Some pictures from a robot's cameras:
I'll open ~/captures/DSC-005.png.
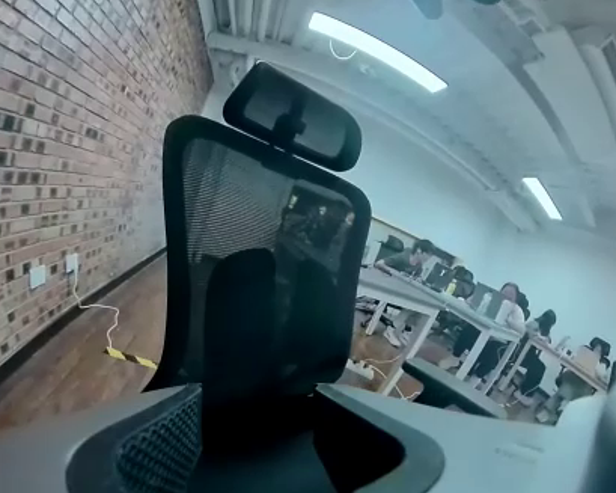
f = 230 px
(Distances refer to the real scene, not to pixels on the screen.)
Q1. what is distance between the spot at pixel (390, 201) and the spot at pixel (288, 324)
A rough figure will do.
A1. About 312 cm.

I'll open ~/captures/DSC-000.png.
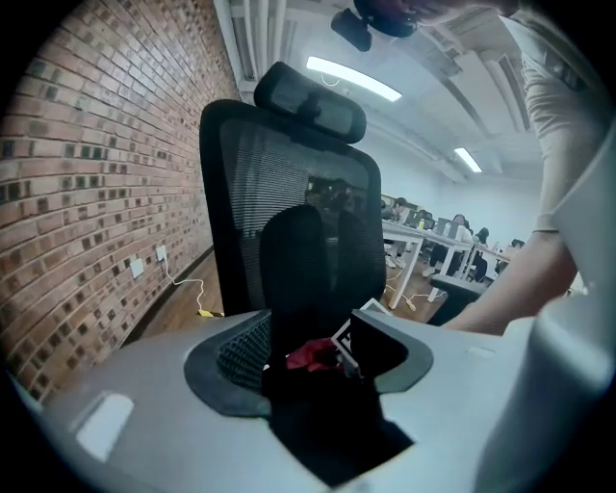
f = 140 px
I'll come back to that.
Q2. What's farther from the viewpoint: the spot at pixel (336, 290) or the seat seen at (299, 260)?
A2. The spot at pixel (336, 290).

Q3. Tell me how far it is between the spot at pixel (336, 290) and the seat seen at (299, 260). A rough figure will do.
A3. Around 12 cm, point to point.

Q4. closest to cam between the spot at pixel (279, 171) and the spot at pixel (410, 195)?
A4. The spot at pixel (279, 171), it seems.

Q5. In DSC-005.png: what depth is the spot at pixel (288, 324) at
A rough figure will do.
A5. I'd say 43 cm.

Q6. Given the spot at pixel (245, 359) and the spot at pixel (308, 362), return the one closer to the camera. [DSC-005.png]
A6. The spot at pixel (245, 359) is nearer.

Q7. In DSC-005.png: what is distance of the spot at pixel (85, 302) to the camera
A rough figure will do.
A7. I'd say 92 cm.

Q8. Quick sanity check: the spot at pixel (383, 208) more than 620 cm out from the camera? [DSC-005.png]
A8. No

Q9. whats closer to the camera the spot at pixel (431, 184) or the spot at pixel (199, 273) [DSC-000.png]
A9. Looks like the spot at pixel (199, 273).

